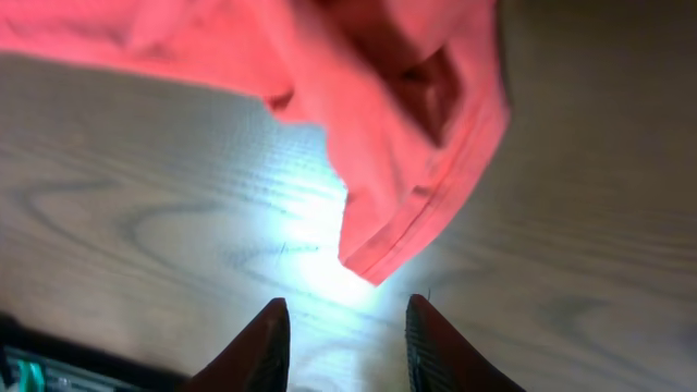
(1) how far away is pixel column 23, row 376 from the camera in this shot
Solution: Somewhere near 360 millimeters.
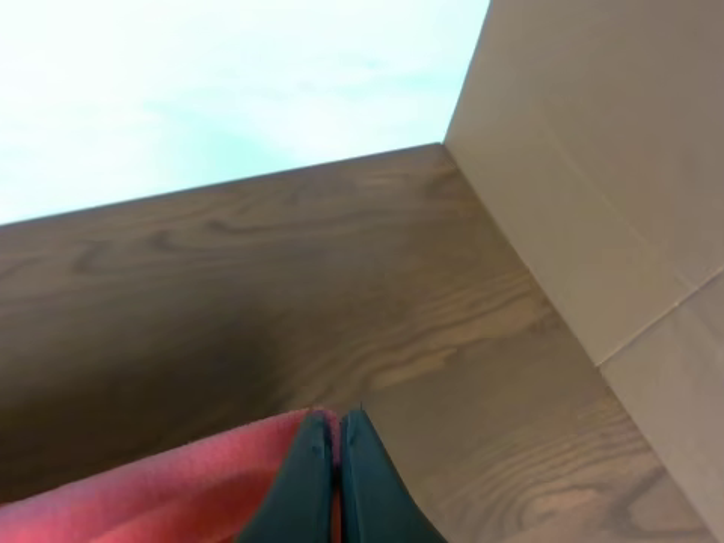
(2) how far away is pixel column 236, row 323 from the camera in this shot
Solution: Somewhere near 566 millimeters.
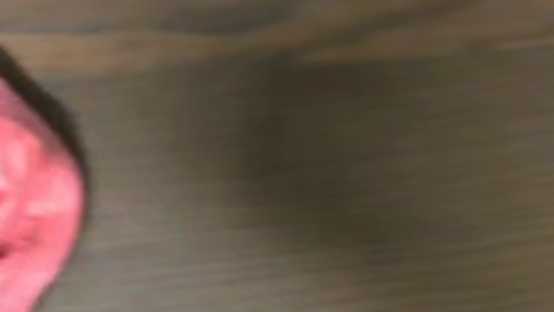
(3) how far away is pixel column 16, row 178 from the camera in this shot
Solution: Somewhere near 234 millimeters.
